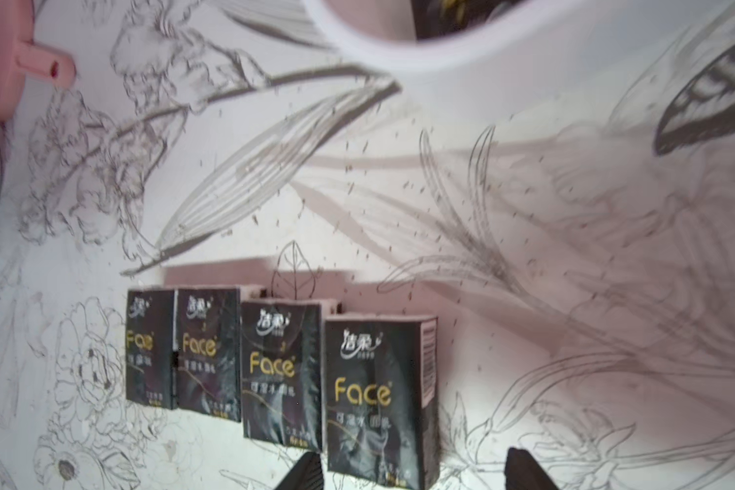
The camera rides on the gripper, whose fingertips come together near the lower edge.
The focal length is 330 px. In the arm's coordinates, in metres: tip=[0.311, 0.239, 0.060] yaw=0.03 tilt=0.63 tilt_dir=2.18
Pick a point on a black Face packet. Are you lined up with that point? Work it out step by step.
Black Face packet: at (151, 303)
Spot straight below the gripper: (460, 413)
Offset right in the picture ≈ -0.171 m
Offset up in the picture ≈ 0.043 m
Picture right, in the arm's axes = (cos(yaw), sin(yaw)) = (cos(0.03), sin(0.03)) = (1.000, 0.030)
Picture up, in the arm's axes = (-sin(yaw), cos(yaw)) = (-0.030, 1.000)
Move = offset right * picture right + offset up * picture up = -0.171 * (1.000, 0.030) + 0.043 * (-0.030, 1.000) = (-0.172, 0.038) m
New position = tip + move = (0.311, 0.239) + (-0.172, 0.038) = (0.139, 0.277) m
Length of the move = sqrt((-0.172)^2 + 0.038^2) = 0.176 m
Lined up (within 0.02 m)? 0.176 >= 0.02, so no
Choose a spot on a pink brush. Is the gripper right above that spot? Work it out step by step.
Pink brush: at (23, 58)
Spot straight below the gripper: (460, 413)
Offset right in the picture ≈ -0.372 m
Offset up in the picture ≈ 0.233 m
Picture right, in the arm's axes = (cos(yaw), sin(yaw)) = (cos(0.03), sin(0.03)) = (1.000, 0.030)
Picture up, in the arm's axes = (-sin(yaw), cos(yaw)) = (-0.030, 1.000)
Move = offset right * picture right + offset up * picture up = -0.372 * (1.000, 0.030) + 0.233 * (-0.030, 1.000) = (-0.379, 0.222) m
New position = tip + move = (0.311, 0.239) + (-0.379, 0.222) = (-0.068, 0.461) m
Length of the move = sqrt((-0.379)^2 + 0.222^2) = 0.439 m
Lined up (within 0.02 m)? 0.439 >= 0.02, so no
